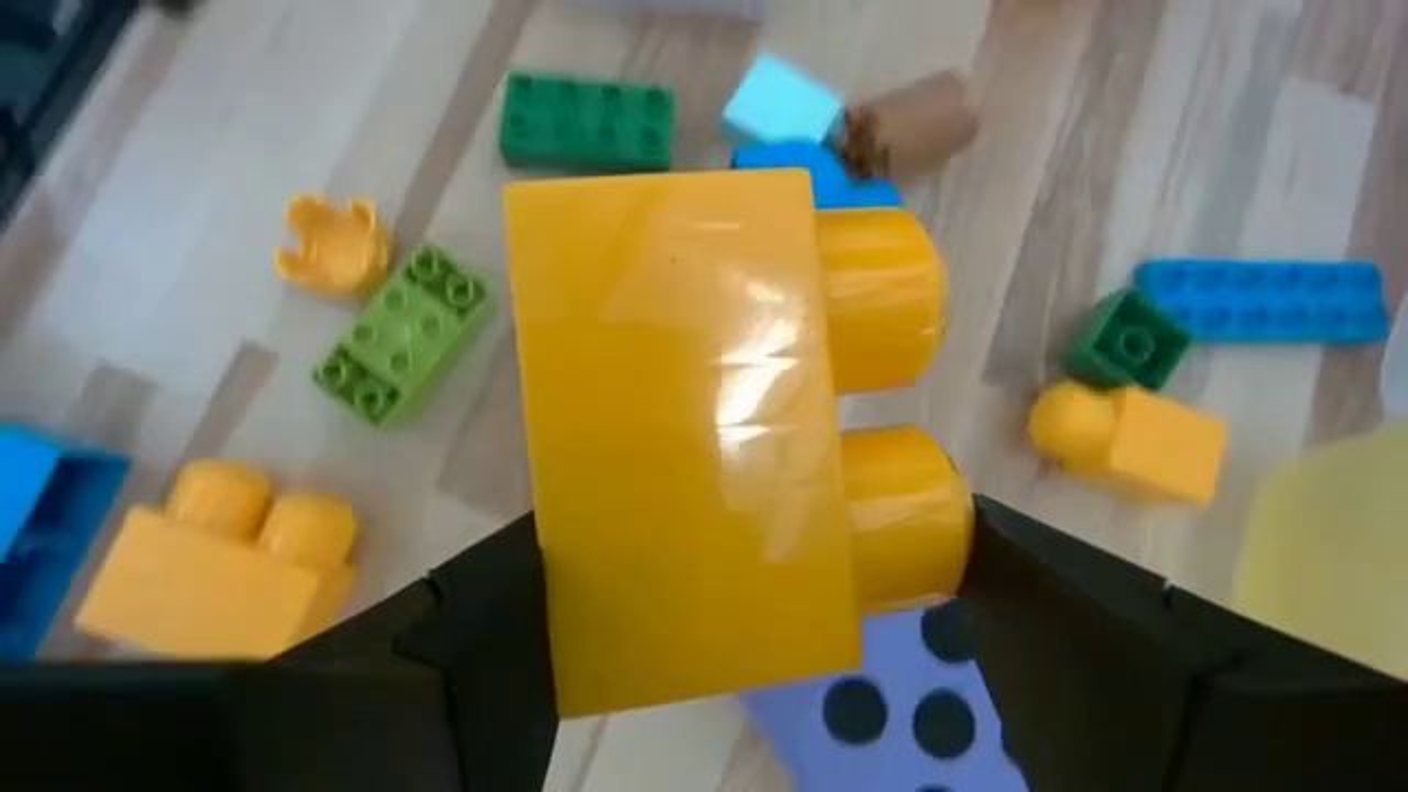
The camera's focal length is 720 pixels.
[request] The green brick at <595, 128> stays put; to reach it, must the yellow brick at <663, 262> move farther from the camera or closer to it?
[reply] farther
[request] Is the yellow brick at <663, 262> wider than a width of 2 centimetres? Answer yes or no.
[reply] yes
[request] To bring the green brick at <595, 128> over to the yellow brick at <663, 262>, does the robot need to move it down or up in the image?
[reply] down
